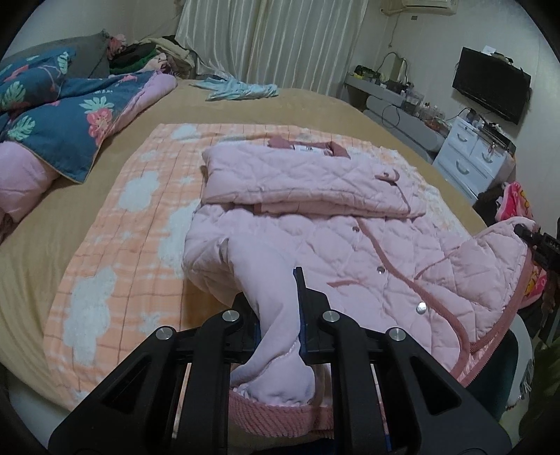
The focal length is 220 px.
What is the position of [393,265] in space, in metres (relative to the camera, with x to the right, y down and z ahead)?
(0.186, 0.070, 0.312)

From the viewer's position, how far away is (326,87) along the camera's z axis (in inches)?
97.28

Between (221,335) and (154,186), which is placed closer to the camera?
(221,335)

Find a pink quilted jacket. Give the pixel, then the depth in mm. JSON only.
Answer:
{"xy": [315, 224], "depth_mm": 356}

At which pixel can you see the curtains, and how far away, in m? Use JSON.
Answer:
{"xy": [265, 38], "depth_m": 1.874}

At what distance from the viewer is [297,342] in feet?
0.237

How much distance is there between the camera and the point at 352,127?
96.6 centimetres

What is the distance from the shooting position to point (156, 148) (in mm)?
509

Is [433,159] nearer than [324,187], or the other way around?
[324,187]

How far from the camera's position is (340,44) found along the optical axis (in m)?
2.010

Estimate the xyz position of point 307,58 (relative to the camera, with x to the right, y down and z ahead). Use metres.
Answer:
(0.362, -2.085, 2.138)

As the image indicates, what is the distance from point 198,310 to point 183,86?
4.937 ft

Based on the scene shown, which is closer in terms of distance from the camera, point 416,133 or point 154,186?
point 154,186

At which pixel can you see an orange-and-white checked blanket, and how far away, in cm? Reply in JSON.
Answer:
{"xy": [116, 252], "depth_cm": 26.1}

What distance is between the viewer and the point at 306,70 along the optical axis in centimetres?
226.3

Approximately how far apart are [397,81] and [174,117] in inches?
106.70

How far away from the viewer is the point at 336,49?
205.9 centimetres

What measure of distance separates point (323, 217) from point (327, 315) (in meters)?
0.311

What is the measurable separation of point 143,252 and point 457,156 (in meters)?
1.870

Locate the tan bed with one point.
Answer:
[42,252]

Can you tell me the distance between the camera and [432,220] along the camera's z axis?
0.467 m
